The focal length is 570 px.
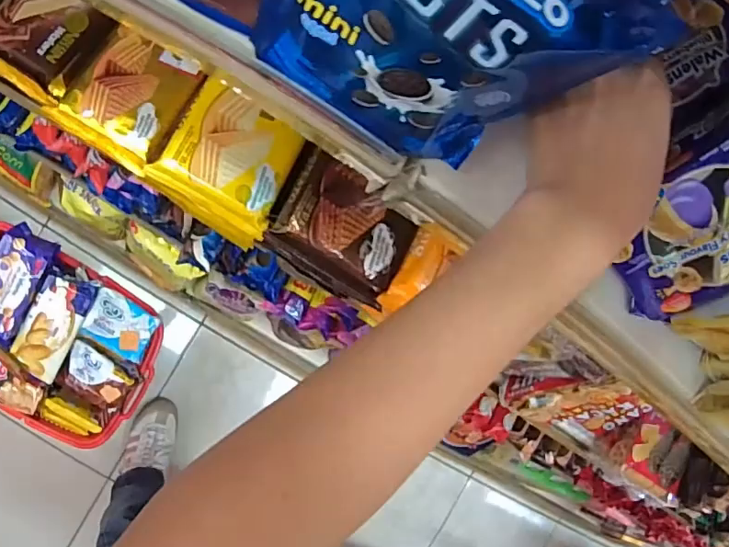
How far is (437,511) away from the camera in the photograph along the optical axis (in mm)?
1349

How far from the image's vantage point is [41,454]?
2.988ft

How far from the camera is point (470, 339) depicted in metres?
0.213

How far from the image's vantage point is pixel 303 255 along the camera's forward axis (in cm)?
39.3

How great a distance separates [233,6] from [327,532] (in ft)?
0.763

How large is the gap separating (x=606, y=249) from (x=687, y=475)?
555mm

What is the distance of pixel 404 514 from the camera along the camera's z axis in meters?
1.359

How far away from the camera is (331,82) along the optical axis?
0.803 ft

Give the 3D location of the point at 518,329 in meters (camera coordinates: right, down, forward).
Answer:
(0.062, 0.022, 0.220)

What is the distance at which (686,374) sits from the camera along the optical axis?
0.375m

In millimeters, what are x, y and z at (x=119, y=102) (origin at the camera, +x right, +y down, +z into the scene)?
(-190, -137, 405)

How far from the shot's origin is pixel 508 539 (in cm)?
143.0

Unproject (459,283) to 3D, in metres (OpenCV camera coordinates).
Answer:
(0.038, 0.004, 0.227)

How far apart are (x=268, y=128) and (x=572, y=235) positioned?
25.5 centimetres

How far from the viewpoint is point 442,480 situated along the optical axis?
1.359m

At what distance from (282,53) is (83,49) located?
259 millimetres
